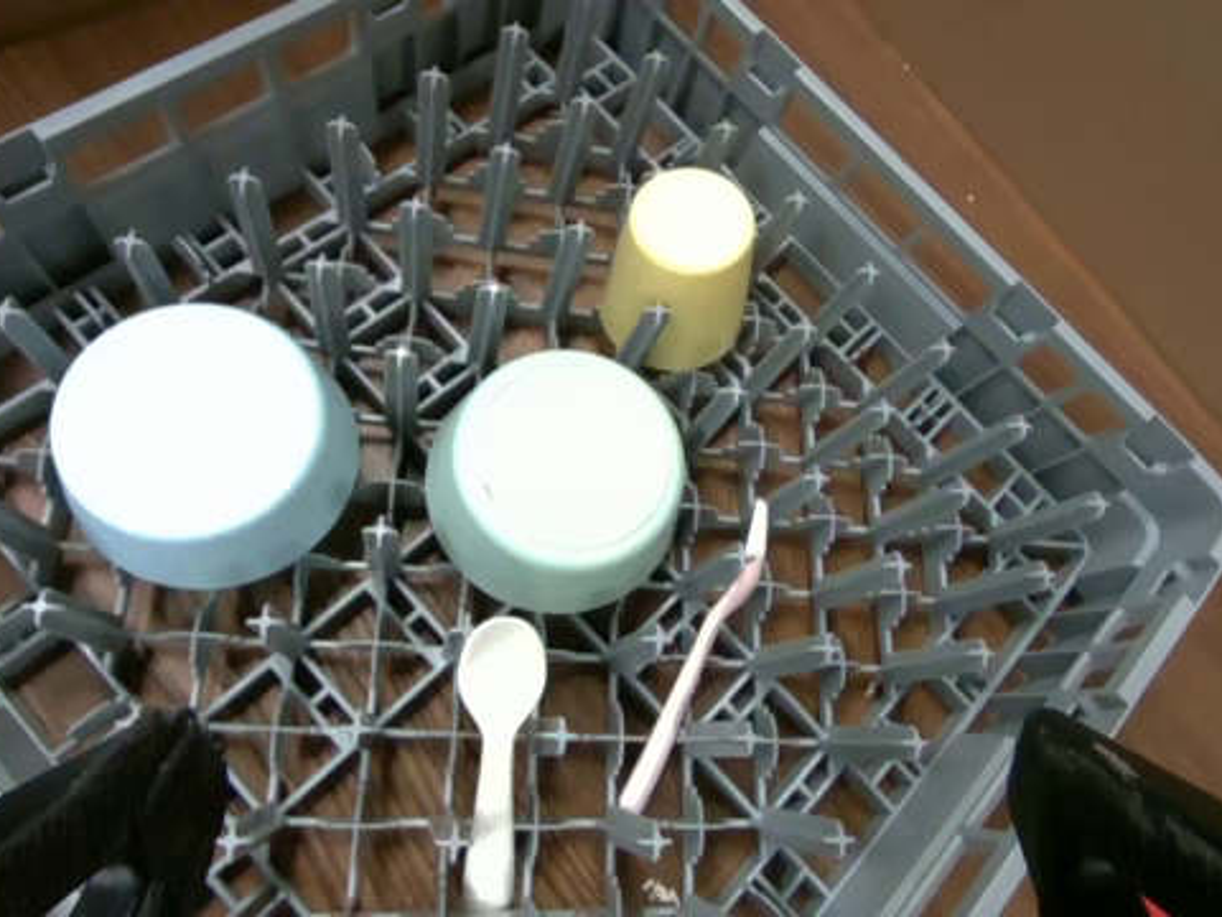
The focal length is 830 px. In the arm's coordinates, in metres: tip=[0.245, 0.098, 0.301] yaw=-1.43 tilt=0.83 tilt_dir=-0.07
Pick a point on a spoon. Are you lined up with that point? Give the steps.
Spoon: at (500, 739)
Where the gripper would land if lowered straight down: (463, 761)
Gap right in the image ≈ 0.013 m
Gap up in the image ≈ 0.009 m
Image right, in the arm's axes = (cos(yaw), sin(yaw)) = (cos(-1.43), sin(-1.43)) = (0.140, -0.990)
Image up, in the arm's axes = (-sin(yaw), cos(yaw)) = (0.990, 0.140)
Move = gap right · image right + gap up · image up = 0.013 · (0.140, -0.990) + 0.009 · (0.990, 0.140) = (0.011, -0.012) m
Target = tip + move = (0.245, 0.098) + (0.011, -0.012) = (0.256, 0.086) m
Length of the move = √(0.011² + (-0.012)²) = 0.016 m
Lined up (within 0.02 m)? 0.016 < 0.02, so yes
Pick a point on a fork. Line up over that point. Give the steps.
Fork: at (683, 694)
Where the gripper would land if lowered straight down: (463, 761)
Gap right in the image ≈ 0.094 m
Gap up in the image ≈ 0.030 m
Image right, in the arm's axes = (cos(yaw), sin(yaw)) = (cos(-1.43), sin(-1.43)) = (0.140, -0.990)
Image up, in the arm's axes = (-sin(yaw), cos(yaw)) = (0.990, 0.140)
Move = gap right · image right + gap up · image up = 0.094 · (0.140, -0.990) + 0.030 · (0.990, 0.140) = (0.043, -0.089) m
Target = tip + move = (0.245, 0.098) + (0.043, -0.089) = (0.288, 0.009) m
Length of the move = √(0.043² + (-0.089)²) = 0.099 m
Lined up already (within 0.02 m)? 0.099 ≥ 0.02, so no
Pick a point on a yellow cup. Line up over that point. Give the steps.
Yellow cup: at (683, 255)
Where the gripper would land if lowered straight down: (463, 761)
Gap right in the image ≈ 0.076 m
Gap up in the image ≈ 0.212 m
Image right, in the arm's axes = (cos(yaw), sin(yaw)) = (cos(-1.43), sin(-1.43)) = (0.140, -0.990)
Image up, in the arm's axes = (-sin(yaw), cos(yaw)) = (0.990, 0.140)
Move = gap right · image right + gap up · image up = 0.076 · (0.140, -0.990) + 0.212 · (0.990, 0.140) = (0.221, -0.046) m
Target = tip + move = (0.245, 0.098) + (0.221, -0.046) = (0.466, 0.052) m
Length of the move = √(0.221² + (-0.046)²) = 0.226 m
Lined up already (within 0.02 m)? 0.226 ≥ 0.02, so no
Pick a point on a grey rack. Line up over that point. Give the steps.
Grey rack: at (1075, 383)
Where the gripper would land if lowered straight down: (463, 761)
Gap right in the image ≈ 0.297 m
Gap up in the image ≈ 0.187 m
Image right, in the arm's axes = (cos(yaw), sin(yaw)) = (cos(-1.43), sin(-1.43)) = (0.140, -0.990)
Image up, in the arm's axes = (-sin(yaw), cos(yaw)) = (0.990, 0.140)
Move = gap right · image right + gap up · image up = 0.297 · (0.140, -0.990) + 0.187 · (0.990, 0.140) = (0.227, -0.268) m
Target = tip + move = (0.245, 0.098) + (0.227, -0.268) = (0.472, -0.170) m
Length of the move = √(0.227² + (-0.268)²) = 0.351 m
Lined up already (within 0.02 m)? 0.351 ≥ 0.02, so no
